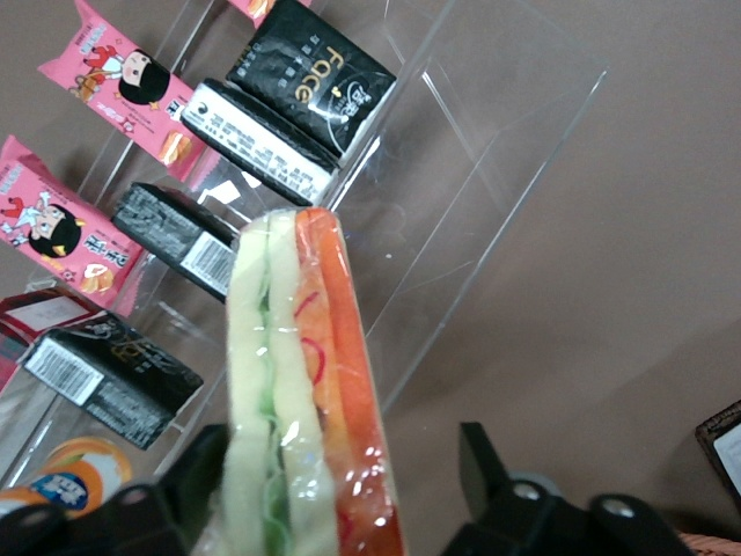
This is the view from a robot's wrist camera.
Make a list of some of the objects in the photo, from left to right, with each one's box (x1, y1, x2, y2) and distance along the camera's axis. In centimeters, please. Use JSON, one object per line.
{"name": "pink snack packet", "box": [0, 136, 144, 309], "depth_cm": 27.8}
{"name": "clear acrylic display stand", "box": [0, 0, 606, 485], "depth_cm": 34.7}
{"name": "orange and white container", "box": [0, 437, 132, 518], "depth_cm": 24.2}
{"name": "black tissue packet", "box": [21, 312, 204, 449], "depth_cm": 21.5}
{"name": "pink snack packet", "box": [38, 0, 205, 181], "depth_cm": 26.9}
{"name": "black tissue packet", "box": [112, 183, 237, 302], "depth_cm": 20.7}
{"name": "black tissue packet", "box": [181, 79, 338, 206], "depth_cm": 20.3}
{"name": "black tissue packet", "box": [227, 0, 396, 166], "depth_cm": 22.2}

